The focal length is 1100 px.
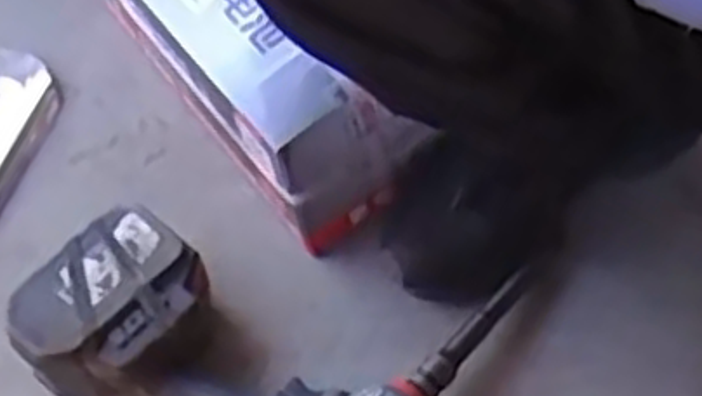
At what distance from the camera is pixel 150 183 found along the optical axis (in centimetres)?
84.6

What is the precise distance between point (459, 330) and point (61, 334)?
0.249 m

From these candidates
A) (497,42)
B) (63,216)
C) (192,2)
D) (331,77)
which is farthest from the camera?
(63,216)

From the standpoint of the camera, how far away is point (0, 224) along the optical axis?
0.829m

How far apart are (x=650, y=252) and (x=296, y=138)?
251mm

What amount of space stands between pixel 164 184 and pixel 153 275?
0.156 meters

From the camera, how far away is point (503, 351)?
72.2 cm

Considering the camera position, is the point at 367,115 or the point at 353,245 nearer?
the point at 367,115

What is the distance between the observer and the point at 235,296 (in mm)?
776

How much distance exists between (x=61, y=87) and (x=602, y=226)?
44.5 centimetres

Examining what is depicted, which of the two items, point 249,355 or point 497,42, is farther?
point 249,355

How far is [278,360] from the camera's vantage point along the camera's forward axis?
0.751 m

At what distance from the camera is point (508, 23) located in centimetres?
45.6

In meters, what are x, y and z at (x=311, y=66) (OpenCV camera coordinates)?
(-0.024, -0.082, 0.692)

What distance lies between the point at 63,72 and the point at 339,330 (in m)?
0.338

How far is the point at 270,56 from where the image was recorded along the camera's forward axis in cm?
71.0

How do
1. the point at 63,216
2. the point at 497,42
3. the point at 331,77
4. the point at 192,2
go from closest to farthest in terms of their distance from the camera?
1. the point at 497,42
2. the point at 331,77
3. the point at 192,2
4. the point at 63,216

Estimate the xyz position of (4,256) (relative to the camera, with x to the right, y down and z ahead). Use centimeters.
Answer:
(-25.5, 4.3, 82.2)

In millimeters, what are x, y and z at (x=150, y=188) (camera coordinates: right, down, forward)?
(-152, -7, 845)

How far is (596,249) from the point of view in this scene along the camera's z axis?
2.435 feet

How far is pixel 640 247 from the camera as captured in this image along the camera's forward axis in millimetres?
732

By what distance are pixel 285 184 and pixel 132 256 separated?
0.109 meters
